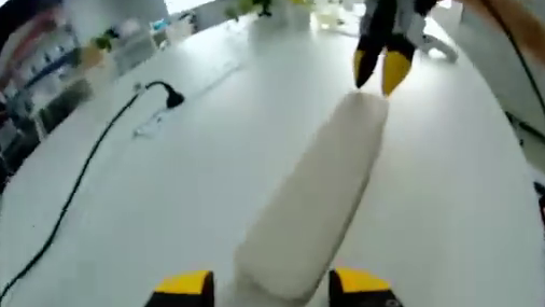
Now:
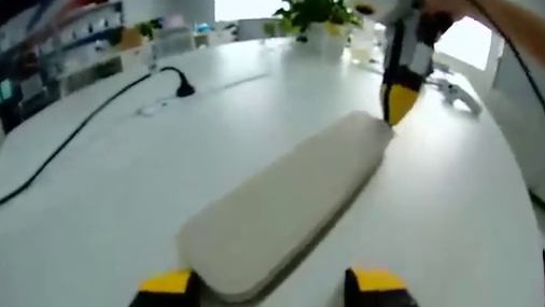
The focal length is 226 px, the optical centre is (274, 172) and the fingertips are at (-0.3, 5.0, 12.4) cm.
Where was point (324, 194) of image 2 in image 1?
[348, 179]
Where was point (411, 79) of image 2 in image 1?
[405, 48]
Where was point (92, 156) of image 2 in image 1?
[106, 193]
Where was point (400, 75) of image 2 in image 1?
[391, 45]
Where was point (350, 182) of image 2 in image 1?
[366, 165]
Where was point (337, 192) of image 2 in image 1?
[357, 177]
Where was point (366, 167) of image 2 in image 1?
[372, 143]
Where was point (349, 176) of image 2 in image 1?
[364, 159]
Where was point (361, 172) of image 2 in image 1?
[371, 151]
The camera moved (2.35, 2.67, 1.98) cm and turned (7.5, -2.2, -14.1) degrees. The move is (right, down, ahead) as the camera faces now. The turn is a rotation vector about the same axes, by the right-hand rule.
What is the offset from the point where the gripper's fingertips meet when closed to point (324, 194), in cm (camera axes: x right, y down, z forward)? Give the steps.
Same point in image 1: (348, 179)
Lens distortion: small
Without the rotation = (348, 179) rotated by (-7.5, 2.2, 14.1) degrees = (351, 229)
Parallax in y = 229 - 194 = 35 px
Pixels from centre = 229 - 172 = 57 px
Depth = (focal length · move down - pixels from centre · move ahead) / parallax = (226 · 2.67 - 57 · 1.98) / 35 = (603.42 - 112.86) / 35 = 490.56 / 35 = 14.0 cm
Right of the camera = (x - centre x) · depth / focal length = (324 - 274) · 14.0 / 226 = 3.1 cm
Down from the camera = (y - centre y) · depth / focal length = (194 - 172) · 14.0 / 226 = 1.4 cm
From the fingertips = (right, down, depth) - fingertips = (3.1, 1.4, 14.0) - (-0.3, 5.0, 12.4) = (3.4, -3.6, 1.6) cm
Would the fingertips close on that exact spot? no
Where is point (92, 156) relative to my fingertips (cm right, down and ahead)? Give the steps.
Same point in image 1: (106, 193)
Lens distortion: noticeable, but triangulation still works here
Without the rotation = (106, 193) rotated by (-7.5, 2.2, 14.1) degrees = (114, 182)
Parallax in y = 182 - 156 = 26 px
Pixels from centre = 182 - 172 = 10 px
Depth = (focal length · move down - pixels from centre · move ahead) / parallax = (226 · 2.67 - 10 · 1.98) / 26 = (603.42 - 19.8) / 26 = 583.62 / 26 = 22.4 cm
Right of the camera ≈ -23.8 cm
Down from the camera ≈ -2.1 cm
From the fingertips = (right, down, depth) - fingertips = (-23.8, -2.1, 22.4) - (-0.3, 5.0, 12.4) = (-23.5, -7.1, 10.0) cm
Would the fingertips close on that exact spot? no
